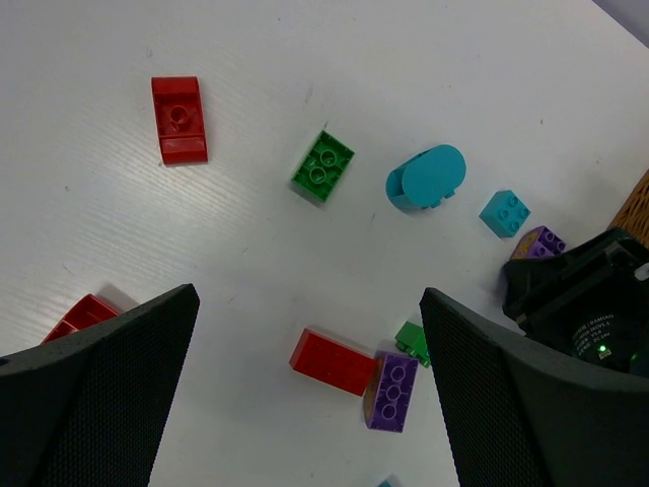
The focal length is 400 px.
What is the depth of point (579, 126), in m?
0.397
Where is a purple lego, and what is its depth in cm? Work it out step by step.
Location: (388, 393)
Edges: (379, 429), (397, 354)
Size in pixels = √((397 - 379)² + (429 - 354)²) = 77 px
Actual size ≈ 6.4 cm
Depth = focal length × actual size / size in pixels = 400 × 6.4 / 77 = 33.2 cm
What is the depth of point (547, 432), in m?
0.066
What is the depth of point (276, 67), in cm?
31.4
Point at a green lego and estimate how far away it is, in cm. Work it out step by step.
Location: (326, 162)
Edges: (307, 191), (339, 142)
Size in pixels = √((339 - 307)² + (191 - 142)²) = 59 px
Actual size ≈ 4.7 cm
Depth = focal length × actual size / size in pixels = 400 × 4.7 / 59 = 31.9 cm
